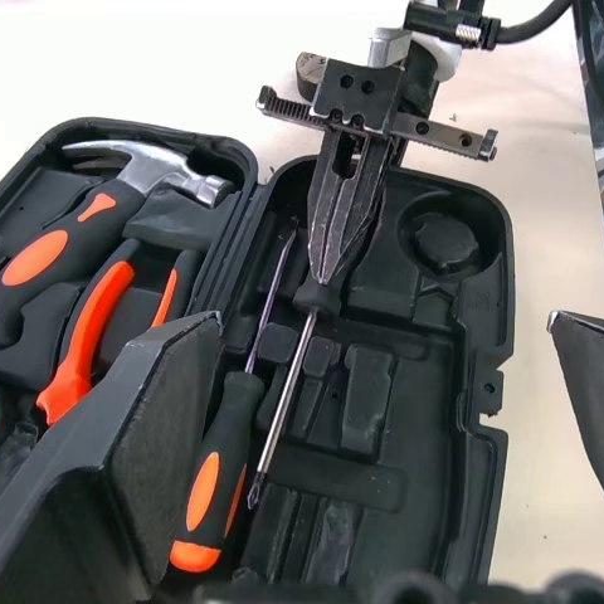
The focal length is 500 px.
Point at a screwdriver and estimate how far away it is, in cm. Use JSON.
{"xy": [219, 471], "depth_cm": 19.5}
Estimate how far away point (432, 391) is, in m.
0.228
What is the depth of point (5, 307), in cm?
22.4
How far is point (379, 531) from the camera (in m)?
0.199
